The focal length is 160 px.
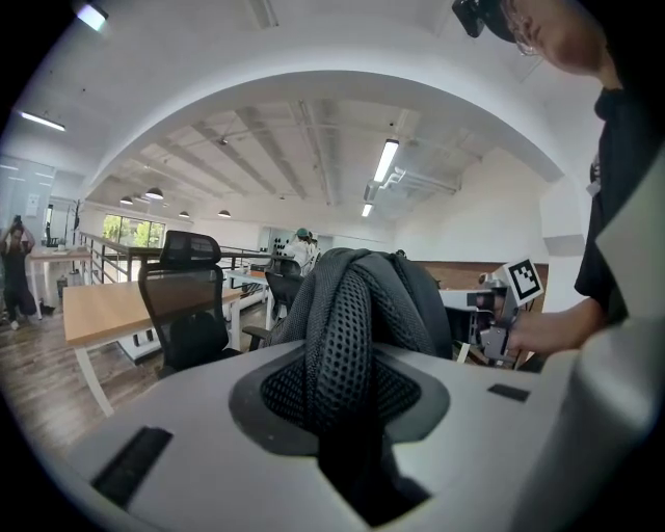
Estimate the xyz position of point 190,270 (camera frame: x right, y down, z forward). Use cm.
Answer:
(-80.3, 3.1, 68.3)

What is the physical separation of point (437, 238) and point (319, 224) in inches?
184.79

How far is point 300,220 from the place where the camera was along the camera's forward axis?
257.64 inches

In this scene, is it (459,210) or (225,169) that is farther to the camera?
(225,169)

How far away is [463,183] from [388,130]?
65.98 inches

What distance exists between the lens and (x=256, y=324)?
216.9 cm

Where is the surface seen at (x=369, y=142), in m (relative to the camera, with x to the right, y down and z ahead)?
(0.658, -2.425, 2.610)

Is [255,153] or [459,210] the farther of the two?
[255,153]

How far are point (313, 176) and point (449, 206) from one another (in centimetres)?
400.9

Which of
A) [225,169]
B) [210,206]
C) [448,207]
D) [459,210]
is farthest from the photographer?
[210,206]

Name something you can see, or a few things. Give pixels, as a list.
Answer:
- chair [187,301]

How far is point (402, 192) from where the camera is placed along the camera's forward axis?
3952 mm

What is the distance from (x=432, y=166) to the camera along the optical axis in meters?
2.52

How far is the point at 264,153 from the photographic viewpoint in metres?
3.59

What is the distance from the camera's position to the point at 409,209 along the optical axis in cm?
493.4

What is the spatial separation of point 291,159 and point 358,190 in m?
2.33

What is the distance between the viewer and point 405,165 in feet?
9.22

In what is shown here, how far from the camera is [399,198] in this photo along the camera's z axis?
14.480 feet
